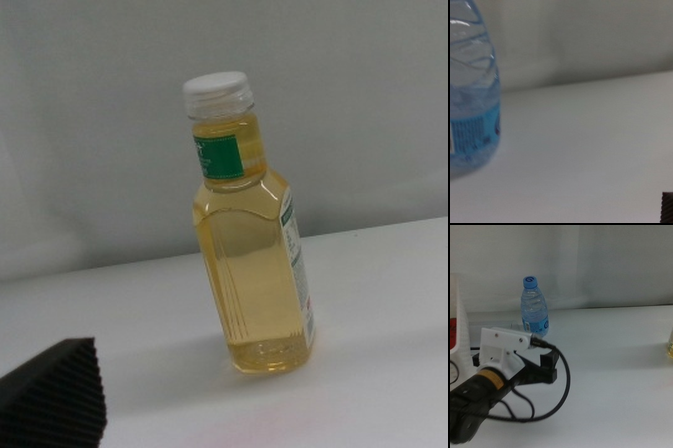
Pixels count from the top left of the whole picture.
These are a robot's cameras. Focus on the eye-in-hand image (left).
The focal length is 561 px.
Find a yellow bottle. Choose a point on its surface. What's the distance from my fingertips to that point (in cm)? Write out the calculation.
Where the fingertips would meet: pixel (342, 378), depth ~ 11.9 cm
Yellow bottle: pixel (249, 230), depth ~ 33.7 cm
Forward = object depth - fingertip depth = 33.7 - 11.9 = 21.8 cm
Right of the fingertips ~ -4.3 cm
Down from the fingertips ~ -3.0 cm
Total distance = sqrt(forward**2 + right**2 + down**2) = sqrt(21.8**2 + (-4.3)**2 + (-3.0)**2) = 22.4 cm
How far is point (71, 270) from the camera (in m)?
0.605
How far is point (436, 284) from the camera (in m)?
0.471
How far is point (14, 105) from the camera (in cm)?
52.2
